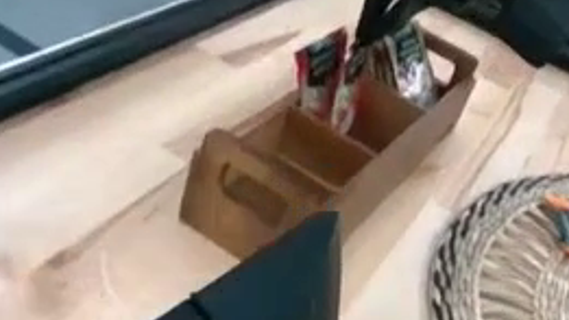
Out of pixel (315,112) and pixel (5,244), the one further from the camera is pixel (315,112).
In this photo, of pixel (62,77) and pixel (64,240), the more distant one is pixel (62,77).
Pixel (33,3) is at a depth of 92.3 inches.
